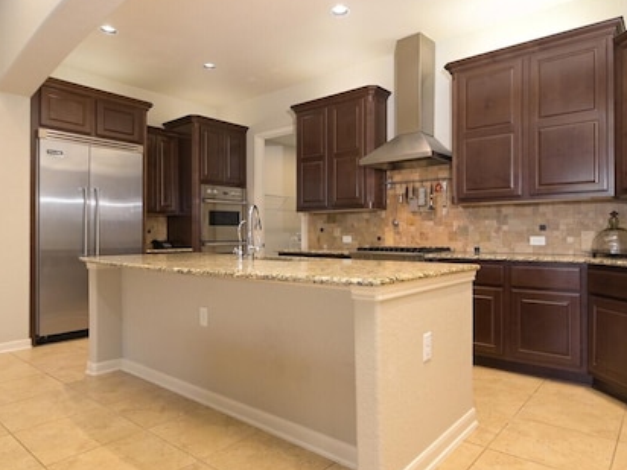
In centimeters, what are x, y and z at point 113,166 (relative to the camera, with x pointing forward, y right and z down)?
(474, -218, -75)

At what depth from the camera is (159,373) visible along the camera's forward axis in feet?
10.4

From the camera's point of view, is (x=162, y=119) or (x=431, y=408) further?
(x=162, y=119)

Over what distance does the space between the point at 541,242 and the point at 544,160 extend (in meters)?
0.75

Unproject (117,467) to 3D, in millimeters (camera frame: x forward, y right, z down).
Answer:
(2018, -894, 1064)

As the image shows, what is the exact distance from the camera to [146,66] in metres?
5.00

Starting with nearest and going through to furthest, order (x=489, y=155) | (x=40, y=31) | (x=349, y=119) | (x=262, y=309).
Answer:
1. (x=262, y=309)
2. (x=40, y=31)
3. (x=489, y=155)
4. (x=349, y=119)

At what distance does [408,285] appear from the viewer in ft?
6.02

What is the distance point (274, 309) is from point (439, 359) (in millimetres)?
885

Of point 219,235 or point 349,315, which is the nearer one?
point 349,315

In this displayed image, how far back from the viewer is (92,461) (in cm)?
207

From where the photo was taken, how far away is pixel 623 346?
2.74 meters

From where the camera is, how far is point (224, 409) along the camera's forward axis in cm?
266

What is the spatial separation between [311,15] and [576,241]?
117 inches

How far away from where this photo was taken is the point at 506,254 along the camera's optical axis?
369cm

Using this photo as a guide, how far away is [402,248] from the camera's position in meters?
4.41

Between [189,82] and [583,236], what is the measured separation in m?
4.74

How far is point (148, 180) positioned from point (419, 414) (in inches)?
182

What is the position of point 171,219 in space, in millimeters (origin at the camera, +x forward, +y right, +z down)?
(6057, -1971, -215)

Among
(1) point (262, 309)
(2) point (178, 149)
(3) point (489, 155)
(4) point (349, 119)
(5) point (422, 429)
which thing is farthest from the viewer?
(2) point (178, 149)

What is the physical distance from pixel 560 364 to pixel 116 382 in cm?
322

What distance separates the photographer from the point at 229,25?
13.1 ft

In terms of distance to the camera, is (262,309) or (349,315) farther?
(262,309)
